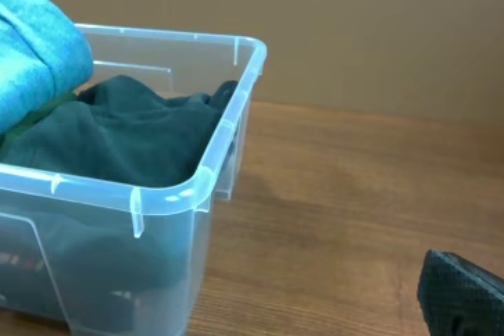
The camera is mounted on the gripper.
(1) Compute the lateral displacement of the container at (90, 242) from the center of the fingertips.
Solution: Just about 0.067 m to the left.
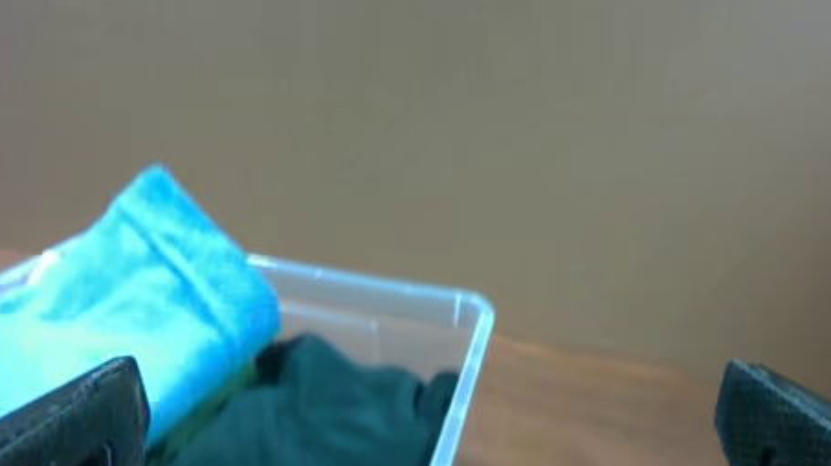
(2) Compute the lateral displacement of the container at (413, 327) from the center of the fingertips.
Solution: Just about 0.031 m to the left.
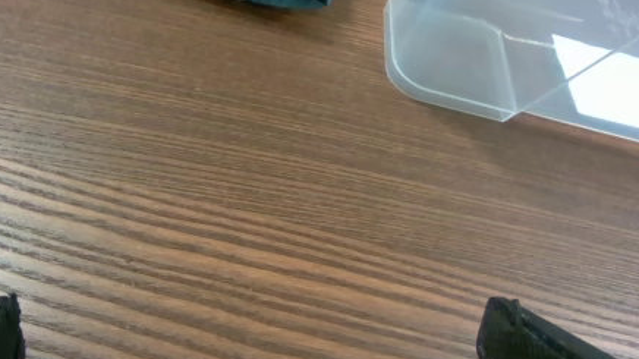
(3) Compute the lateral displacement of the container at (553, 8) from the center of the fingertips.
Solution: Just about 0.126 m to the right.
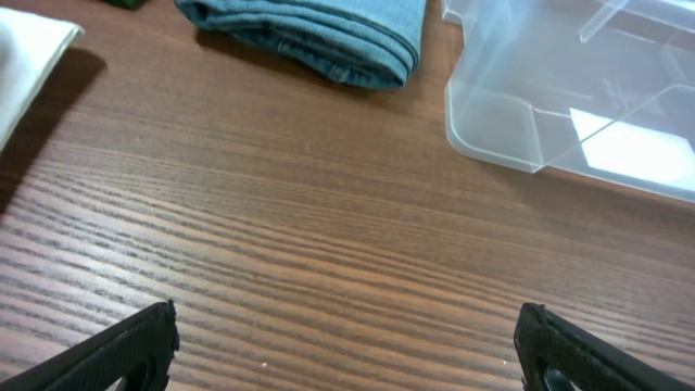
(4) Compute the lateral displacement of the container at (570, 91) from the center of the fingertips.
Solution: Just about 0.127 m to the right.
